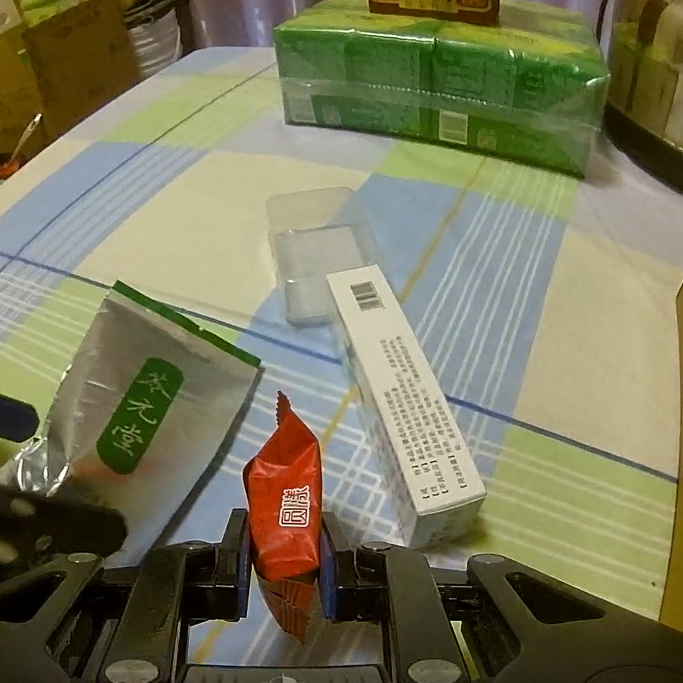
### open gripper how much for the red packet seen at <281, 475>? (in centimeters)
That'd be about 2 centimetres.

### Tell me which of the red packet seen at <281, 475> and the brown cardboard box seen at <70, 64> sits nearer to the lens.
It's the red packet.

